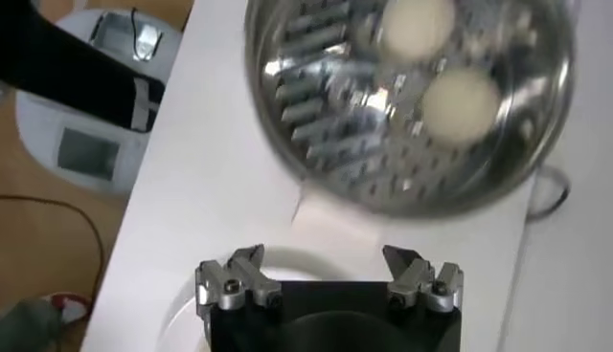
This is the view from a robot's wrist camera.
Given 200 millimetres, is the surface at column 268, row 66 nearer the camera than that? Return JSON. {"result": false}
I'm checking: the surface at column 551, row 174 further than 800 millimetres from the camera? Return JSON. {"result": false}
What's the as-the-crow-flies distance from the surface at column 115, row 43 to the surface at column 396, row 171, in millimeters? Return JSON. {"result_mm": 1073}
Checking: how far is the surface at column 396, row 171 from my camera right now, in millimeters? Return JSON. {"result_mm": 337}
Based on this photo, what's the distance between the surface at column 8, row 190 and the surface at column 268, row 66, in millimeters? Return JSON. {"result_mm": 1317}
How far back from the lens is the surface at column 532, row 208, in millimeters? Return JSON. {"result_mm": 494}
